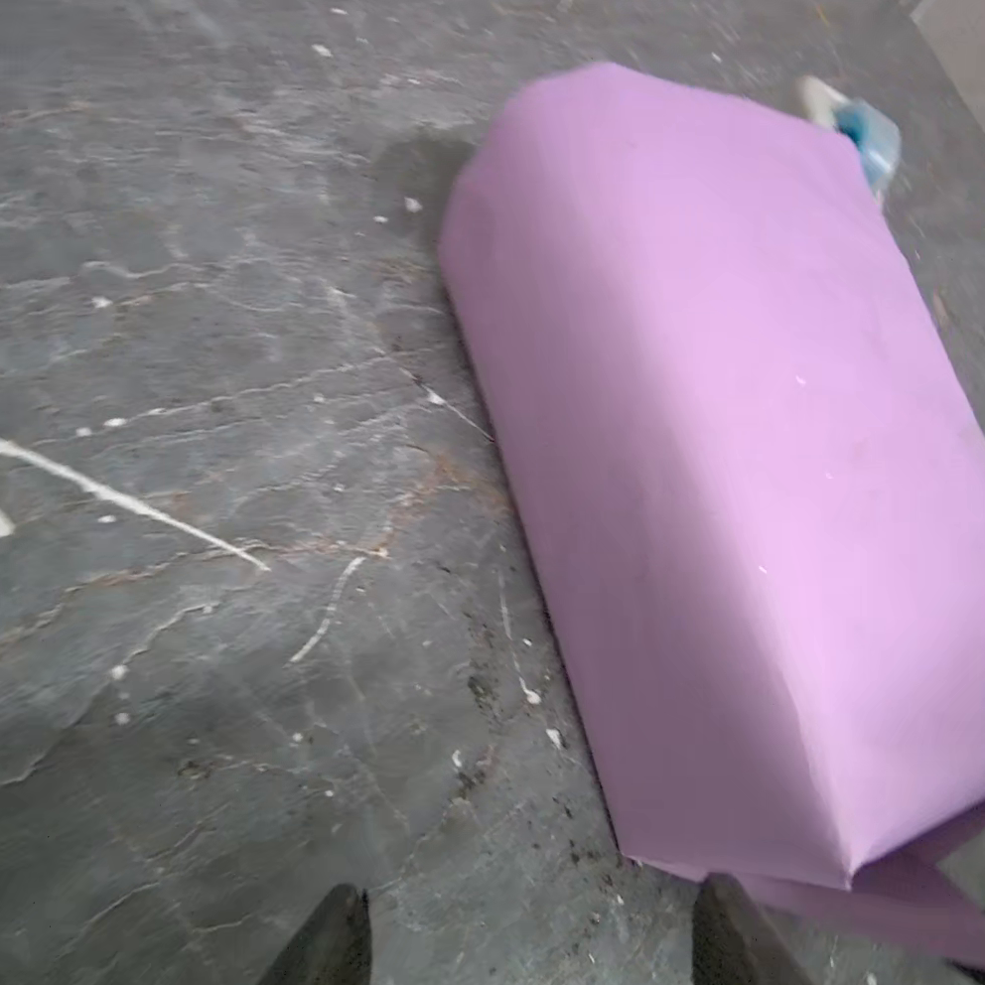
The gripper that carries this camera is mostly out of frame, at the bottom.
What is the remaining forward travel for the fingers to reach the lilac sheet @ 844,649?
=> Roughly 6.1 centimetres.
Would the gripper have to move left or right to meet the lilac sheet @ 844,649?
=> I'd say right.
